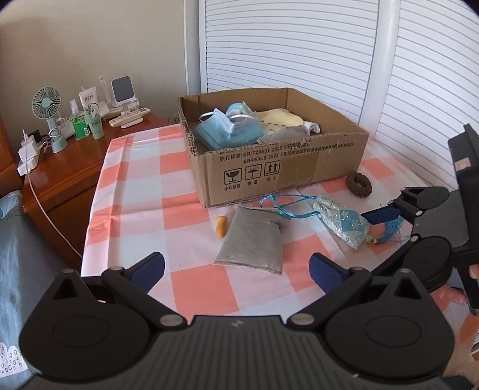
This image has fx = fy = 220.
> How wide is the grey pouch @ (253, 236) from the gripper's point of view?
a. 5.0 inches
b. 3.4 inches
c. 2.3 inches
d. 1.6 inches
c
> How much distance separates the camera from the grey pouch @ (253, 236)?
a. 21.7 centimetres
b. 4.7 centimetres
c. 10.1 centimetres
a
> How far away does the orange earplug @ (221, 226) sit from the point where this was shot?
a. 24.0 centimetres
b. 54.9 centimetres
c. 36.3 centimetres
a
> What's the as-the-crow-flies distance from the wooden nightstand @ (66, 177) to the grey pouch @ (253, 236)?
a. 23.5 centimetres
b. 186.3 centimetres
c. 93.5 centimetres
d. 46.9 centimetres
d
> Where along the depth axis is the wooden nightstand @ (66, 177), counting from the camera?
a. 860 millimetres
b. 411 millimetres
b
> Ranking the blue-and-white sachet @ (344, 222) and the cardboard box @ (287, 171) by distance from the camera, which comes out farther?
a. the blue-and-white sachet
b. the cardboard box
b
